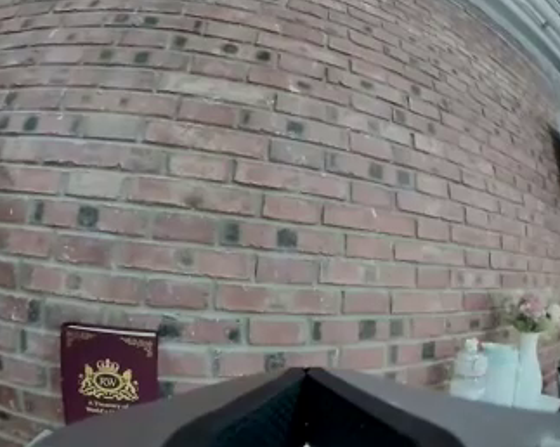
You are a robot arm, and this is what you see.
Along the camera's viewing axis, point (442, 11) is 813 mm out.
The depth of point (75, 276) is 385 mm.
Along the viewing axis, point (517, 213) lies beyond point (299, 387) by 595 mm.
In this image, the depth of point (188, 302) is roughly 425 mm.
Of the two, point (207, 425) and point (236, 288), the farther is point (236, 288).
